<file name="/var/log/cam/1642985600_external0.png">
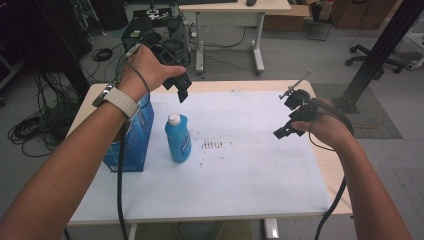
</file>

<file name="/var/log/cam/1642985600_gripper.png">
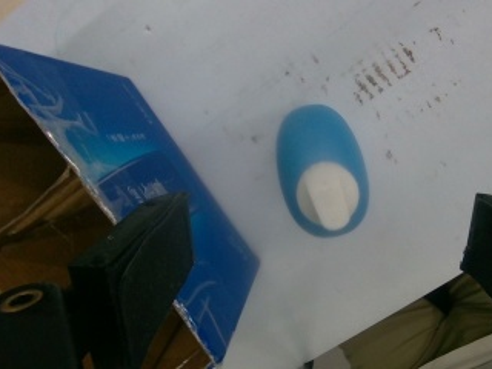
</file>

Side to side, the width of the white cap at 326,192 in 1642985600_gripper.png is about 3.4 cm.
